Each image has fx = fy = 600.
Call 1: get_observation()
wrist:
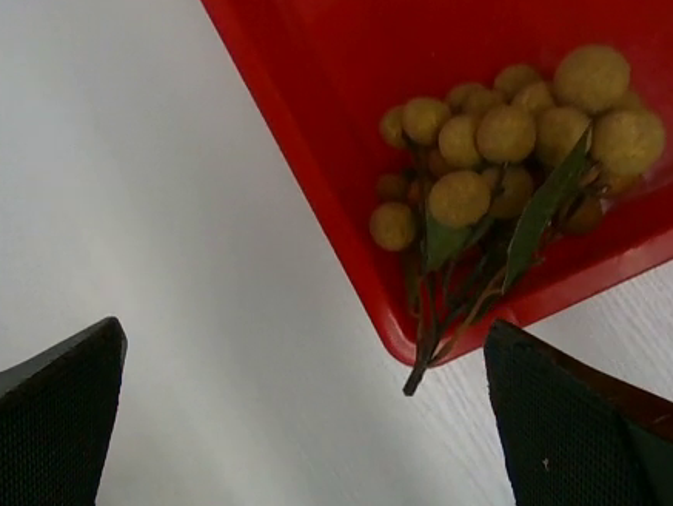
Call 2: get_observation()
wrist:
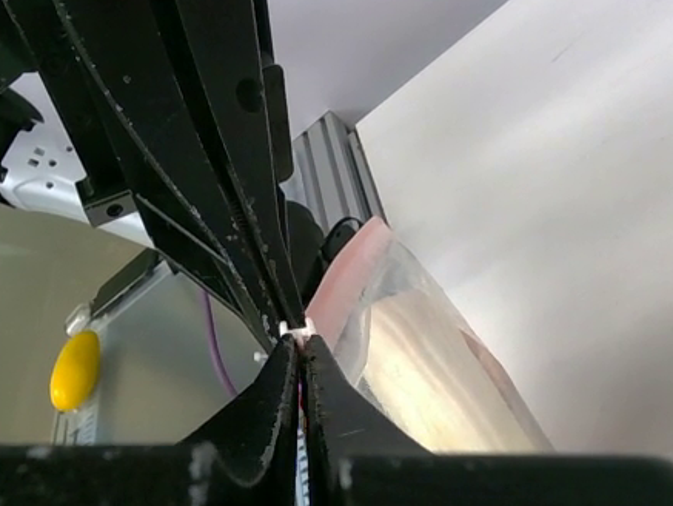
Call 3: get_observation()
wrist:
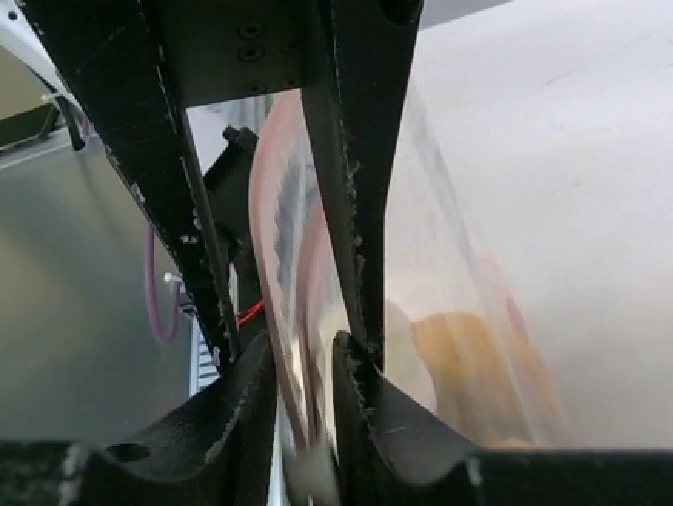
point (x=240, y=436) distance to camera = 100 mm
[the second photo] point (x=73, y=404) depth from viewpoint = 840 mm
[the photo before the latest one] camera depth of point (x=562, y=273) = 463 mm
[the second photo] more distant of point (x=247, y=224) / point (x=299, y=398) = point (x=247, y=224)
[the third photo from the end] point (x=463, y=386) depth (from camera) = 357 mm
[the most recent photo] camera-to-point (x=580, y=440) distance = 408 mm
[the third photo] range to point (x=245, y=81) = 144 mm
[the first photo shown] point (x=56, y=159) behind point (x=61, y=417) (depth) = 310 mm
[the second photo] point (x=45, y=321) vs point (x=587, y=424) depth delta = 1254 mm
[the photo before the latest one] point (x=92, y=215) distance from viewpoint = 230 mm
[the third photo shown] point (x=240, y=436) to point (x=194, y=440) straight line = 15 mm
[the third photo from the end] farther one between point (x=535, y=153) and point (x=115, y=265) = point (x=115, y=265)
